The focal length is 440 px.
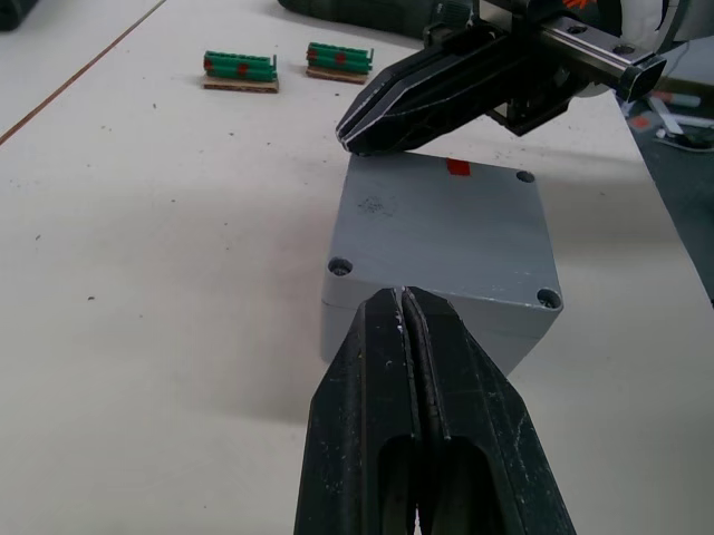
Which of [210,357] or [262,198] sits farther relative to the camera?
[262,198]

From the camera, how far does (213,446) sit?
157 millimetres

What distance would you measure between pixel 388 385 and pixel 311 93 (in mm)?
288

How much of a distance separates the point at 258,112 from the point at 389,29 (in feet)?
0.554

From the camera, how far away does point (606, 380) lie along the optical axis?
193mm

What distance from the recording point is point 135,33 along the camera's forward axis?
1.127 ft

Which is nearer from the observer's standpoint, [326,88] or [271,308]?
[271,308]

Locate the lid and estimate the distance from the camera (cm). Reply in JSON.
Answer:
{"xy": [445, 229], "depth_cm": 15.2}

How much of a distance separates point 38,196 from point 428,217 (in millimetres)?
206

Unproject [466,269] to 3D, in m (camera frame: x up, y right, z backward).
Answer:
(-0.001, 0.034, -0.140)

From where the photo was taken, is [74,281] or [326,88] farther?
[326,88]

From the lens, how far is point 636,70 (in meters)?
0.134

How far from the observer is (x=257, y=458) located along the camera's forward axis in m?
0.156

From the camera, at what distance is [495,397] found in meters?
0.064

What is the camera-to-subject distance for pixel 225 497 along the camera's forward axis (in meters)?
0.148

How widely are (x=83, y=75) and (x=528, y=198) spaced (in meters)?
0.307

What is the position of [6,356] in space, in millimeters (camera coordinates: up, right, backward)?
(-36, -140, -172)

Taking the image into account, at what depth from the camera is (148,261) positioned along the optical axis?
8.14 inches
